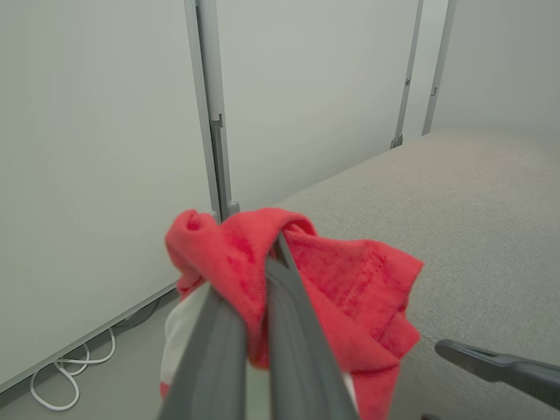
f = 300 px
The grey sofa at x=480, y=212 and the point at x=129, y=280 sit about 30 in from each other.
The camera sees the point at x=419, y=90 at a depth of 55 in.
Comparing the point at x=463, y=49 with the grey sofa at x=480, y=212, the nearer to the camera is the grey sofa at x=480, y=212.
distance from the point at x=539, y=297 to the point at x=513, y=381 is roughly 13 in
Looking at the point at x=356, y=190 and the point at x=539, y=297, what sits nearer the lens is the point at x=539, y=297.
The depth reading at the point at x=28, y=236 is 20 in.
